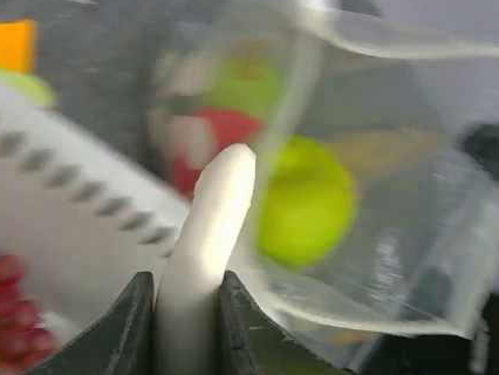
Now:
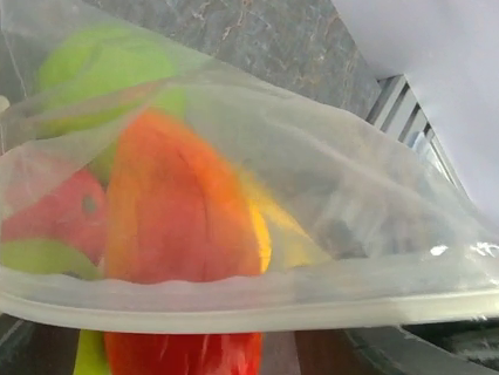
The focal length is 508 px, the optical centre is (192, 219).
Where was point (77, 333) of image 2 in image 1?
moved
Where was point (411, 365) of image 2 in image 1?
on the gripper
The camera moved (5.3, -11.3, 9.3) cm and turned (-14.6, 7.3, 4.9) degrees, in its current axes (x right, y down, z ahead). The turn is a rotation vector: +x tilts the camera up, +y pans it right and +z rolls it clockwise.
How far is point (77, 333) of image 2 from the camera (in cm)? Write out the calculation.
Match in image 1: it moved, so can't triangulate
Estimated depth ≈ 14.5 cm
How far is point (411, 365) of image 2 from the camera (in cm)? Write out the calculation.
Match in image 1: it moves with the camera, so can't triangulate
Estimated depth ≈ 8.0 cm
